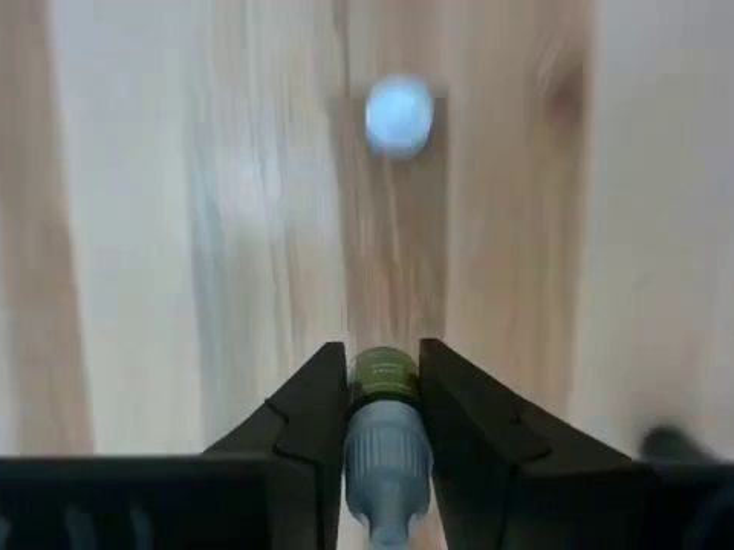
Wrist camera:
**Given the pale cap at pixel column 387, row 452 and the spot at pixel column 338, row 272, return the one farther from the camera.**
The spot at pixel column 338, row 272

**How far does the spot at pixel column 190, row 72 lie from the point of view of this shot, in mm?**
159mm

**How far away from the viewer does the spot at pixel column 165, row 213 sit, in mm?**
165mm

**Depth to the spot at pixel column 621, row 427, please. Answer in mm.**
176mm

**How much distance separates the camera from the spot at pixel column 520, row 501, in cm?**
6.1cm

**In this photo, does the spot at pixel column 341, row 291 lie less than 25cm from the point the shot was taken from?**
Yes

